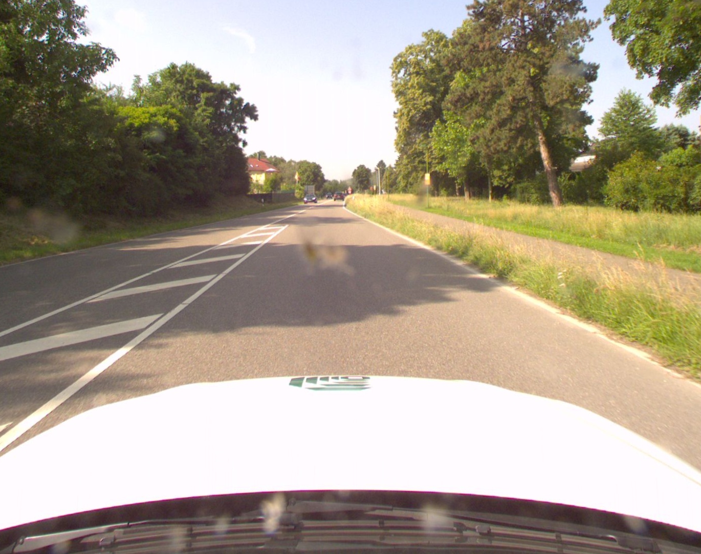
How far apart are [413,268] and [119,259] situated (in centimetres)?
715

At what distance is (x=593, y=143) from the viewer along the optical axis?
40.0 meters

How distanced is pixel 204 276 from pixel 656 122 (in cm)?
4047

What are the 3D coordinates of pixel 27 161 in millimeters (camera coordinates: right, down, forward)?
(-12943, -4504, 18632)

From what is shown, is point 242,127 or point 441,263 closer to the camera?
point 441,263

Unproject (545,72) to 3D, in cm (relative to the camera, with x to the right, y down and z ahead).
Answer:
(1191, -1231, 2946)

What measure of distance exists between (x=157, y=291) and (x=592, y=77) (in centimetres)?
2913

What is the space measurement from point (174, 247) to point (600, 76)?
27.4 metres

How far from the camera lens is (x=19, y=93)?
18682 mm

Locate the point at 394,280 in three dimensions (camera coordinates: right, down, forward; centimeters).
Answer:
(72, 3, 870)

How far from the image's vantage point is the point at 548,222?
60.9 ft

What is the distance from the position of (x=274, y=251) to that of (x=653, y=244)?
9.38 meters

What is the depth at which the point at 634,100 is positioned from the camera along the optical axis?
37.4m

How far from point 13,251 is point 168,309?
11063 millimetres

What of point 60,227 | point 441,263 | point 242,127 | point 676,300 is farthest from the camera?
point 242,127

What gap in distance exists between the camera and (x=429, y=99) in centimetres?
4690

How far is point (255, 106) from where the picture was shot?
4587cm

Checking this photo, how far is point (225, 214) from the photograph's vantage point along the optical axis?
3536cm

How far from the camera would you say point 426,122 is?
5236 cm

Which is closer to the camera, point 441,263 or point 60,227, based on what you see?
point 441,263

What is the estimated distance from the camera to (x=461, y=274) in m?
9.29

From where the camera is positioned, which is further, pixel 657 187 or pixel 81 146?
pixel 657 187

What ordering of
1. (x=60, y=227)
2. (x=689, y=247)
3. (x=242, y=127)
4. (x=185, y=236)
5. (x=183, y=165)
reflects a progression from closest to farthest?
(x=689, y=247)
(x=185, y=236)
(x=60, y=227)
(x=183, y=165)
(x=242, y=127)
